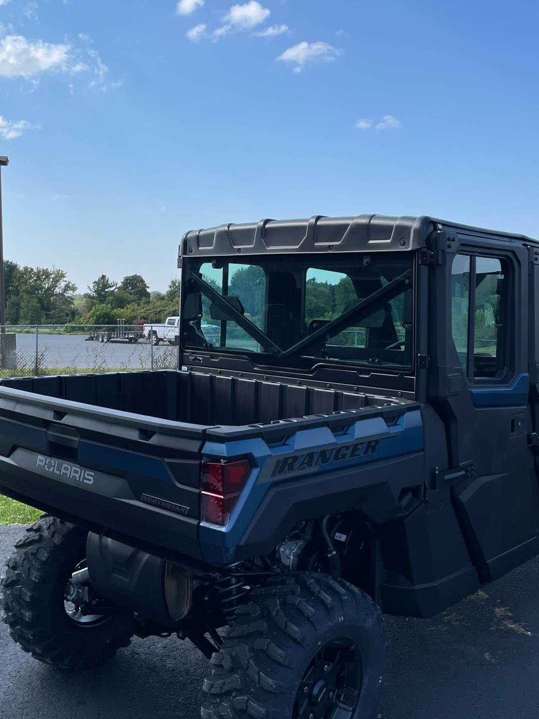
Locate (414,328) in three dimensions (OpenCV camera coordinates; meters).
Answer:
(0.69, -0.15, 3.34)

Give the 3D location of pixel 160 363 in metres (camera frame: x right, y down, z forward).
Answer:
(-2.87, 0.12, 18.78)

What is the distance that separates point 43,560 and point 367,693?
1.78 m

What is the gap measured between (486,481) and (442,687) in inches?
43.2

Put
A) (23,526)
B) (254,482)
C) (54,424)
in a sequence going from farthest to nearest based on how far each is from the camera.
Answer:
(23,526) → (54,424) → (254,482)

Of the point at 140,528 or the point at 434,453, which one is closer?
the point at 140,528

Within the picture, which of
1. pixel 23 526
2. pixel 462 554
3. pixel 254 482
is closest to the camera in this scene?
pixel 254 482

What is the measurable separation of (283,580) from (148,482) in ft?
2.31

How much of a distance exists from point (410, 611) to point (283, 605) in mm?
920

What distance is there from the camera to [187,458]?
2.52 meters

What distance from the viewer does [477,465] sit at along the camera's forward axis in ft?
11.9

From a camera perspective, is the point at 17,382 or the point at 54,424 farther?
the point at 17,382

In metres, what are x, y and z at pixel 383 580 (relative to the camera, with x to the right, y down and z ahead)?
(0.56, 1.08, 3.43)

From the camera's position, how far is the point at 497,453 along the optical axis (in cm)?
377

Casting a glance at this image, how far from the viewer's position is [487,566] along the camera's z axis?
3706 mm

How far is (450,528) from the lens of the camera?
3.52 meters

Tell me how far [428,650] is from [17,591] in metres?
2.30

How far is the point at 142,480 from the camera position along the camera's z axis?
267cm

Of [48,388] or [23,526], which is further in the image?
[23,526]

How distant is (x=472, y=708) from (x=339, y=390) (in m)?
1.71

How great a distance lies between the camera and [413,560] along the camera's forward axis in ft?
10.9

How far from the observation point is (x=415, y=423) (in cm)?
325

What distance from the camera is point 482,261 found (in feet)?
12.2
